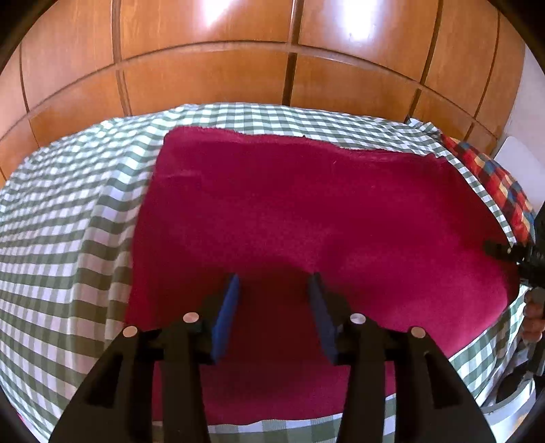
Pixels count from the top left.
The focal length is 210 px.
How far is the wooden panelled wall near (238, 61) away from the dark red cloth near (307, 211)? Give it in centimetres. 39.9
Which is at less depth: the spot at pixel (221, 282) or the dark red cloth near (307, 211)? spot at pixel (221, 282)
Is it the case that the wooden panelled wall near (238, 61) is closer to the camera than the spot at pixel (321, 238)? no
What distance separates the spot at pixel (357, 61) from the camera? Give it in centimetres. 34.7
